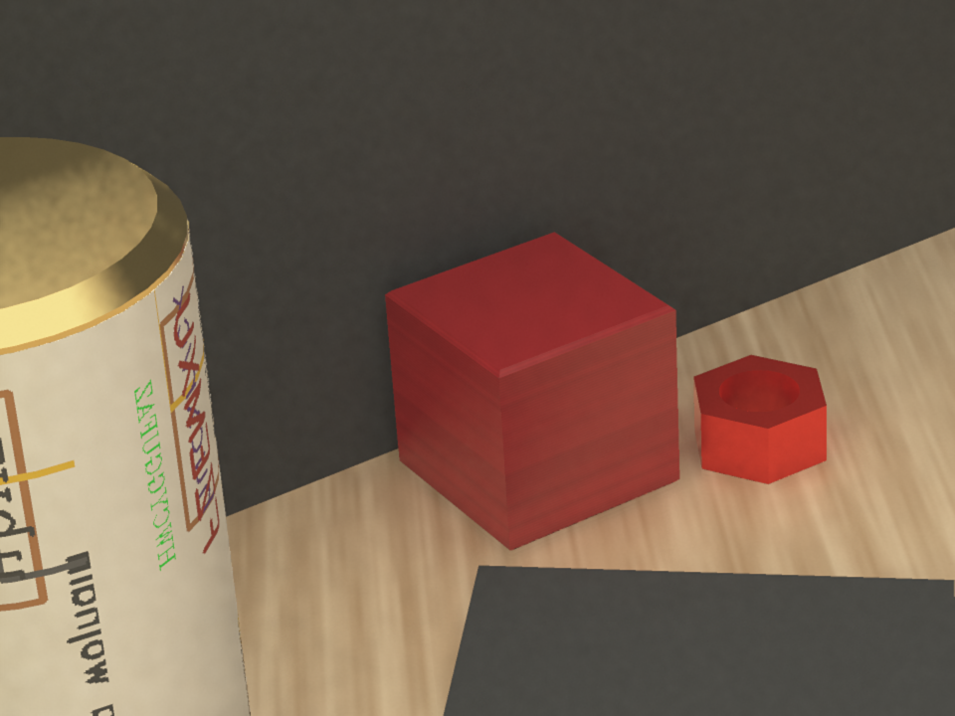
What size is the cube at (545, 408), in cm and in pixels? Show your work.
Actual size ≈ 5.8 cm
Endpoints: (490, 255), (585, 519)
Size in pixels = √((585 - 490)² + (519 - 255)²) = 281 px
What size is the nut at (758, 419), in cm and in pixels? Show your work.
Actual size ≈ 2.7 cm
Endpoints: (694, 419), (826, 419)
Size in pixels = 826 - 694 = 132 px
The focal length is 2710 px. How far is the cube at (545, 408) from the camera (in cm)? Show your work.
Depth = focal length · actual size / size in pixels = 2710 · 5.8 / 281 = 55.9 cm
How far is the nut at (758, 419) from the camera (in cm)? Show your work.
Depth = focal length · actual size / size in pixels = 2710 · 2.7 / 132 = 55.4 cm
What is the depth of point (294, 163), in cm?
52.6
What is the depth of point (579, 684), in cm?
49.2
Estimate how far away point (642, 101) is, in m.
0.569
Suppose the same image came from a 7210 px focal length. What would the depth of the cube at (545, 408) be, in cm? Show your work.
Depth = focal length · actual size / size in pixels = 7210 · 5.8 / 281 = 148.8 cm
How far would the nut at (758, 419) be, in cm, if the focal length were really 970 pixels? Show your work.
Depth = focal length · actual size / size in pixels = 970 · 2.7 / 132 = 19.8 cm
